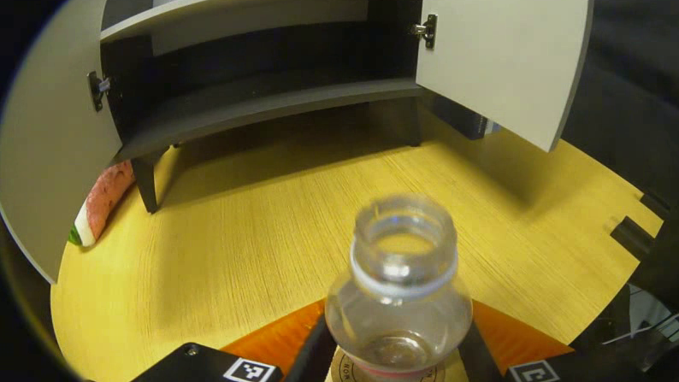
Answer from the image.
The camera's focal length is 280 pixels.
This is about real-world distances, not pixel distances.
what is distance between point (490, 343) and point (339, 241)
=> About 20 cm.
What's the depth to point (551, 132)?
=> About 17 cm.
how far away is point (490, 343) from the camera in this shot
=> About 8 cm.
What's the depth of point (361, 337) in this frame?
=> About 9 cm.
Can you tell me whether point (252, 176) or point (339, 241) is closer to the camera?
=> Point (339, 241).
